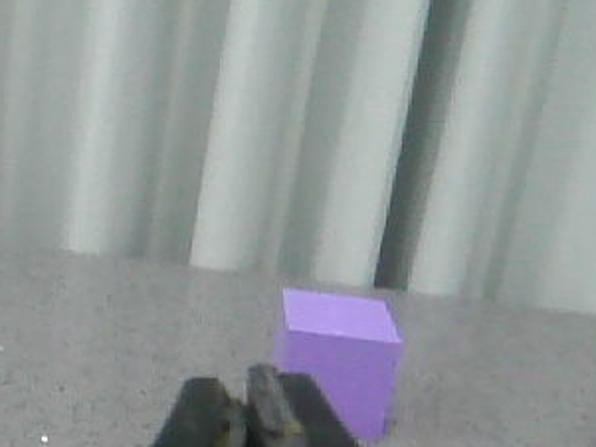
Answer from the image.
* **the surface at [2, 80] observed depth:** 0.724m
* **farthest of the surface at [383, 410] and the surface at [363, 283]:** the surface at [363, 283]
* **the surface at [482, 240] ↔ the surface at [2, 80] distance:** 0.397m
